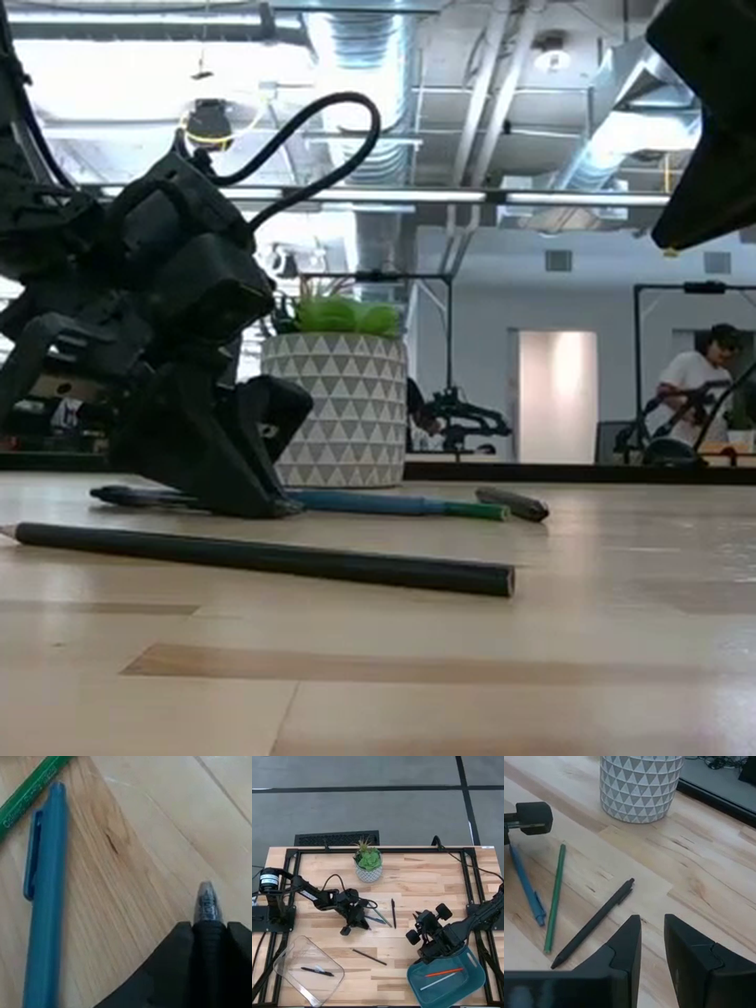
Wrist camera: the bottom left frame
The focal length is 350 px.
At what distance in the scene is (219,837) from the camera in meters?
0.108

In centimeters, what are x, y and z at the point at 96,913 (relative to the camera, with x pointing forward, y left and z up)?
(9.6, 0.8, -0.8)

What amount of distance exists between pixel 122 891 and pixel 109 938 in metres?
0.014

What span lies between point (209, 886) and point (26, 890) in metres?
0.050

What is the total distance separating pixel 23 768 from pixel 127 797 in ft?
0.120

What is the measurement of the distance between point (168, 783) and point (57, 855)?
0.046 m

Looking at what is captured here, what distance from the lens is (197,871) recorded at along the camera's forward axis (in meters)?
0.102

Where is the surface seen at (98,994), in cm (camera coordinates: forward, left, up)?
(8.6, 0.6, -2.7)

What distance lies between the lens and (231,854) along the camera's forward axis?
0.105m

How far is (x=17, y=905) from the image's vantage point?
97 mm

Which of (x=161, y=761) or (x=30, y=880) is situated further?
(x=161, y=761)

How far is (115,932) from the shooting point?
0.093 m

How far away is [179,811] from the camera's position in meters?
0.112

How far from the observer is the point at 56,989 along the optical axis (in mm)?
86

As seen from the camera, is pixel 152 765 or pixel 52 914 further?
pixel 152 765

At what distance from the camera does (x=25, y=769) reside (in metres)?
0.122

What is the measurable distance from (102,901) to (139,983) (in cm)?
3.4

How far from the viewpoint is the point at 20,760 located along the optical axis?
12.4 centimetres

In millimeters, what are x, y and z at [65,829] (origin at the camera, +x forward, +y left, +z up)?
(107, 17, 16)

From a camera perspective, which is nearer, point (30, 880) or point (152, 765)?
point (30, 880)

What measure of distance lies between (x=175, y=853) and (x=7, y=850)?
1.91 inches
